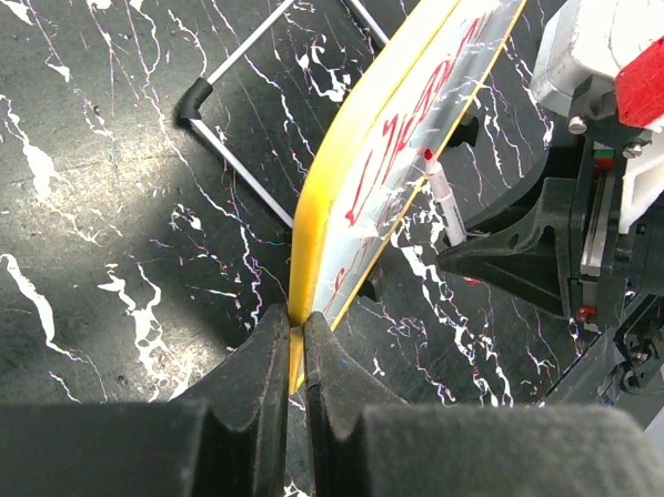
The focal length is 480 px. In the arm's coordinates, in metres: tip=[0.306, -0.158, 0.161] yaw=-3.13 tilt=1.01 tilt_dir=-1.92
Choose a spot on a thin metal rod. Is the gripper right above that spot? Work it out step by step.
Thin metal rod: pixel (199, 125)
Where the gripper would land: (177, 297)
Error right in the picture: about 0.011 m
Error up in the picture: about 0.100 m
Picture right, in the arm's axes = (cos(yaw), sin(yaw)) = (cos(-3.13), sin(-3.13)) = (-1.000, -0.012)
Picture up, in the arm's axes = (-sin(yaw), cos(yaw)) = (0.012, -1.000)
Move = error right * picture right + error up * picture up = 0.011 * (-1.000, -0.012) + 0.100 * (0.012, -1.000) = (-0.010, -0.100) m
Target = tip + move = (0.306, -0.158) + (-0.010, -0.100) = (0.296, -0.258) m
Distance to move = sqrt((-0.010)^2 + (-0.100)^2) = 0.100 m
Lined up (within 0.02 m)? 0.100 >= 0.02, so no
